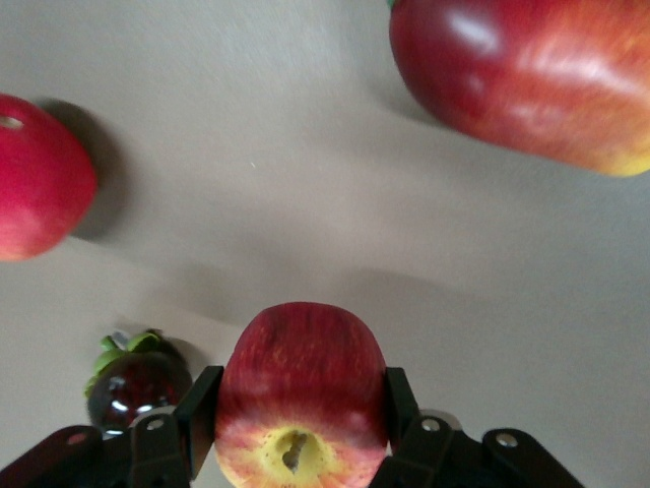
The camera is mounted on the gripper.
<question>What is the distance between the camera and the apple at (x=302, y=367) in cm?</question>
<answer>12.9 centimeters</answer>
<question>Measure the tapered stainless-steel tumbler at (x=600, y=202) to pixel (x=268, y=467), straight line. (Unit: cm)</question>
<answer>can't see any tapered stainless-steel tumbler</answer>
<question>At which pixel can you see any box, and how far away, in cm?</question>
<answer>not in frame</answer>
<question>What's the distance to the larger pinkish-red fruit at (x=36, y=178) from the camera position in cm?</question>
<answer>17.4 centimeters</answer>
